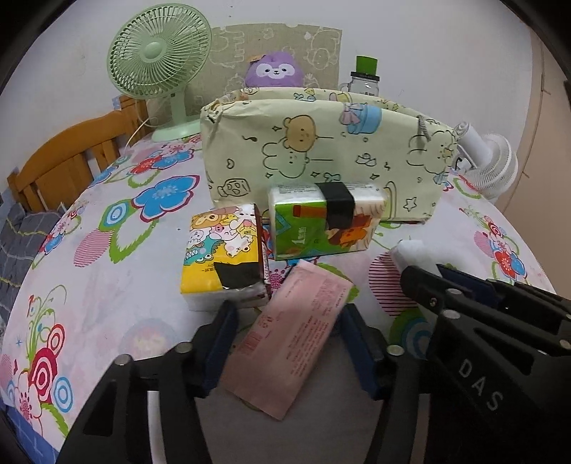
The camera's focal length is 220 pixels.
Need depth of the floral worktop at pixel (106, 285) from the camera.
0.131 metres
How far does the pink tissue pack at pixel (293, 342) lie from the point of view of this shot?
0.105 metres
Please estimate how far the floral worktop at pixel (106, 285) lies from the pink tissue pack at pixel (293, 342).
0.152 metres
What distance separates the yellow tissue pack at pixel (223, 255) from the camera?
0.122 metres
